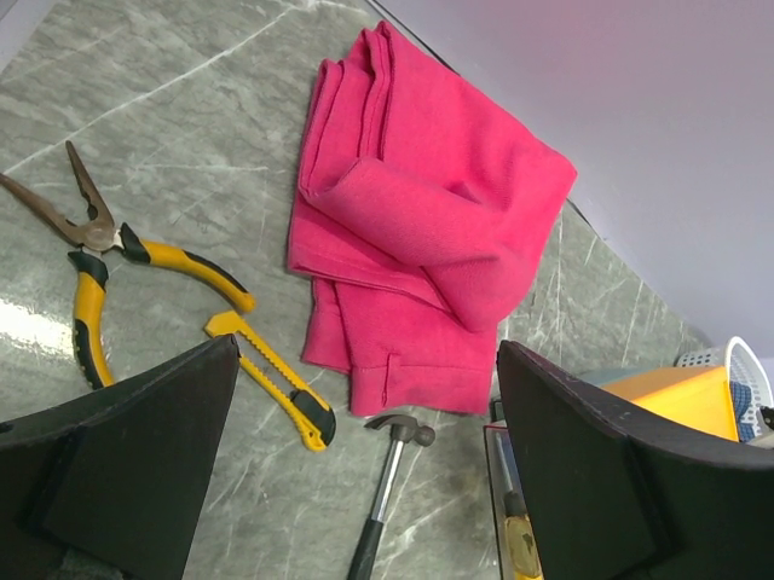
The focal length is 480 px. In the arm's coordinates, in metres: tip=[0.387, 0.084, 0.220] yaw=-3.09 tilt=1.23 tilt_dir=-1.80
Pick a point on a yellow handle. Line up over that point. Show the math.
Yellow handle: at (140, 250)
Going straight down, the gripper lands at: (179, 379)
Error right in the image ≈ -0.036 m
Error up in the image ≈ 0.075 m
Image right, in the arm's axes = (cos(yaw), sin(yaw)) = (cos(-3.09), sin(-3.09)) = (-0.999, -0.052)
Image up, in the arm's axes = (-sin(yaw), cos(yaw)) = (0.052, -0.999)
Move = error right · image right + error up · image up = -0.036 · (-0.999, -0.052) + 0.075 · (0.052, -0.999) = (0.040, -0.073) m
Goal = tip + move = (0.387, 0.084) + (0.040, -0.073) = (0.427, 0.011) m
Length of the move = √(0.040² + (-0.073)²) = 0.083 m
Lined up before moving (within 0.02 m)? 0.083 ≥ 0.02, so no
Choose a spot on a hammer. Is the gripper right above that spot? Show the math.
Hammer: at (404, 428)
Going straight down, the gripper lands at: (179, 379)
Error right in the image ≈ 0.183 m
Error up in the image ≈ -0.030 m
Image right, in the arm's axes = (cos(yaw), sin(yaw)) = (cos(-3.09), sin(-3.09)) = (-0.999, -0.052)
Image up, in the arm's axes = (-sin(yaw), cos(yaw)) = (0.052, -0.999)
Move = error right · image right + error up · image up = 0.183 · (-0.999, -0.052) + (-0.030) · (0.052, -0.999) = (-0.184, 0.020) m
Goal = tip + move = (0.387, 0.084) + (-0.184, 0.020) = (0.203, 0.104) m
Length of the move = √((-0.184)² + 0.020²) = 0.185 m
Lined up (within 0.02 m)? 0.185 ≥ 0.02, so no
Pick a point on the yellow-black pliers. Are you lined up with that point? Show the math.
Yellow-black pliers: at (98, 236)
Going straight down, the gripper lands at: (179, 379)
Error right in the image ≈ -0.059 m
Error up in the image ≈ 0.079 m
Image right, in the arm's axes = (cos(yaw), sin(yaw)) = (cos(-3.09), sin(-3.09)) = (-0.999, -0.052)
Image up, in the arm's axes = (-sin(yaw), cos(yaw)) = (0.052, -0.999)
Move = error right · image right + error up · image up = -0.059 · (-0.999, -0.052) + 0.079 · (0.052, -0.999) = (0.063, -0.076) m
Goal = tip + move = (0.387, 0.084) + (0.063, -0.076) = (0.450, 0.008) m
Length of the move = √(0.063² + (-0.076)²) = 0.099 m
Lined up (within 0.02 m)? 0.099 ≥ 0.02, so no
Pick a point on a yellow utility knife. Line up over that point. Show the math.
Yellow utility knife: at (312, 416)
Going straight down, the gripper lands at: (179, 379)
Error right in the image ≈ 0.095 m
Error up in the image ≈ -0.022 m
Image right, in the arm's axes = (cos(yaw), sin(yaw)) = (cos(-3.09), sin(-3.09)) = (-0.999, -0.052)
Image up, in the arm's axes = (-sin(yaw), cos(yaw)) = (0.052, -0.999)
Move = error right · image right + error up · image up = 0.095 · (-0.999, -0.052) + (-0.022) · (0.052, -0.999) = (-0.096, 0.017) m
Goal = tip + move = (0.387, 0.084) + (-0.096, 0.017) = (0.291, 0.101) m
Length of the move = √((-0.096)² + 0.017²) = 0.097 m
Lined up before moving (within 0.02 m)? 0.097 ≥ 0.02, so no
